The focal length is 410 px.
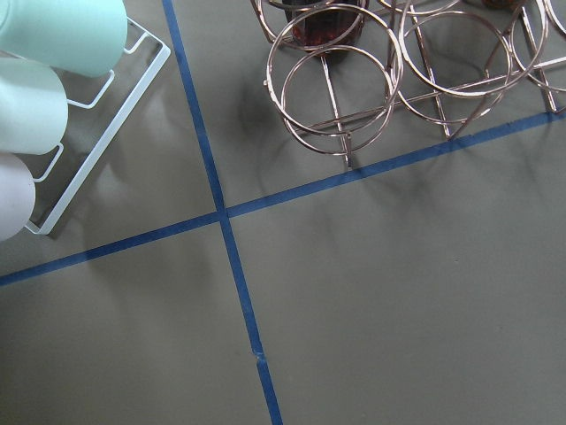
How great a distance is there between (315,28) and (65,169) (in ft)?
0.933

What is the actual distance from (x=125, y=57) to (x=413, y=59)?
0.283 m

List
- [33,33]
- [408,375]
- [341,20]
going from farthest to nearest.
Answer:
1. [408,375]
2. [341,20]
3. [33,33]

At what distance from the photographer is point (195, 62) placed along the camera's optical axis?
40.6cm

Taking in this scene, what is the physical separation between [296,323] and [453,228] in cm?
16.1

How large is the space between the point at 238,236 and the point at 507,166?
0.245 m

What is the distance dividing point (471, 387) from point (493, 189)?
16.9cm

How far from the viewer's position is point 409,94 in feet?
1.211

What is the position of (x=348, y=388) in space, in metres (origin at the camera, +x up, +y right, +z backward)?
(-0.153, 0.057, -0.362)

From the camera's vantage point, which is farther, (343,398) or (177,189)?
(177,189)

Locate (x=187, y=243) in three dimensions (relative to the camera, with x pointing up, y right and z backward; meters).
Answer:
(-0.028, -0.093, -0.396)

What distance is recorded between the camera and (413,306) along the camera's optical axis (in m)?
0.357

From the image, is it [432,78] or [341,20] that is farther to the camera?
[432,78]

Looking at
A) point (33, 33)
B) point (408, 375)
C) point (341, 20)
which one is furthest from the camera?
point (408, 375)

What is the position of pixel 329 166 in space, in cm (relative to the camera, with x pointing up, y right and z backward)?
(4.4, 4.2, -37.7)

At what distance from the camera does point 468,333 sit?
34.8 centimetres

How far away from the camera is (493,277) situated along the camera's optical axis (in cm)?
34.8

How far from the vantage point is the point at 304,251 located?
376 mm

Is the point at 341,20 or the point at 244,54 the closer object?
the point at 341,20

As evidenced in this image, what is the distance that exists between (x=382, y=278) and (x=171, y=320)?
0.202m

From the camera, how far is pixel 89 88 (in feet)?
1.380

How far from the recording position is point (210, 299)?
0.388 m

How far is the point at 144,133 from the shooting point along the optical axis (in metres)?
0.410
